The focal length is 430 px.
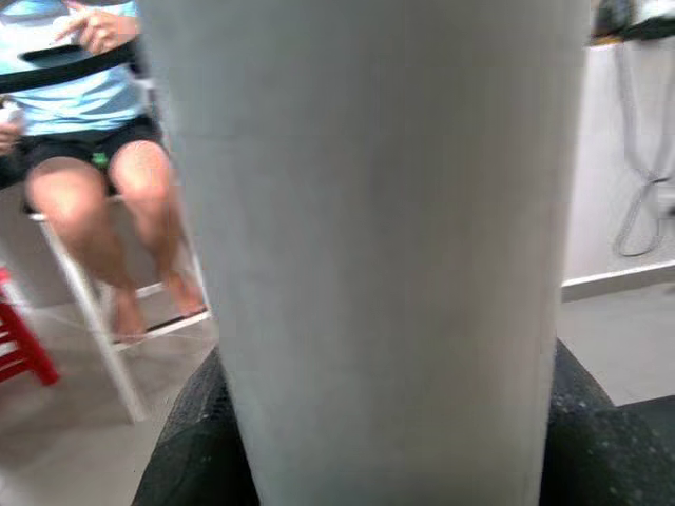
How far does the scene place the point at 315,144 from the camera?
5.8 cm

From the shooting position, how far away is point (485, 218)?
6.1 cm

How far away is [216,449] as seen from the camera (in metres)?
0.065

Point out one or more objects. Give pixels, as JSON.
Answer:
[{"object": "seated person", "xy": [90, 137]}]

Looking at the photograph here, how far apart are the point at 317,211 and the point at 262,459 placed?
0.040 m

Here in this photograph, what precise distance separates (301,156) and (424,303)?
2.8 centimetres

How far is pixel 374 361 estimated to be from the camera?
65mm

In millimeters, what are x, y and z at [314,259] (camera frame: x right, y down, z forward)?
(-3, 2, 62)

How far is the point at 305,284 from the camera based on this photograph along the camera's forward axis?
0.063 metres

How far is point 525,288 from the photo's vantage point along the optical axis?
65 mm

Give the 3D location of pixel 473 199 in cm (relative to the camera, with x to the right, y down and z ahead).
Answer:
(1.9, -0.6, 6.0)

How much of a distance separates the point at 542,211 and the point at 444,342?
25mm

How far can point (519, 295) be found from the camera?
0.213ft

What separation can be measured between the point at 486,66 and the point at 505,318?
1.43 inches

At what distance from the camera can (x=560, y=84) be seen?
0.200 feet
